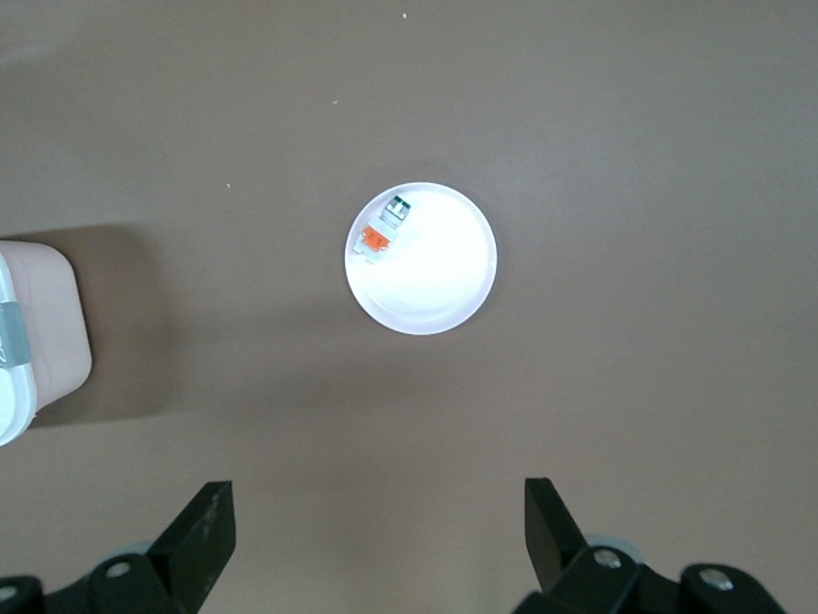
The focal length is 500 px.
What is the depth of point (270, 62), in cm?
59.2
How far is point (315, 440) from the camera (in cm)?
65.8
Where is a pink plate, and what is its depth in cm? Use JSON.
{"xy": [441, 276], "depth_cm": 61.6}
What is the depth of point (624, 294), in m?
0.613
